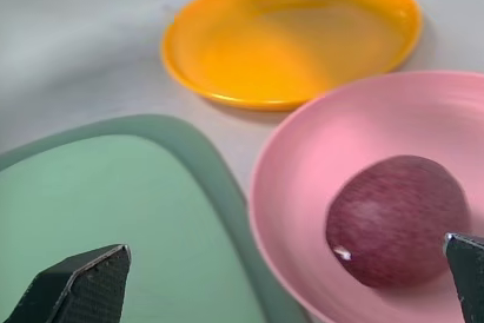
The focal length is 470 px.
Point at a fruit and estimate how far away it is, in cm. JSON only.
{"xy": [389, 221], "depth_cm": 19.2}
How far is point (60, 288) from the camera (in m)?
0.073
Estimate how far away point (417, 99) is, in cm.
29.2
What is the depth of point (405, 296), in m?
0.215
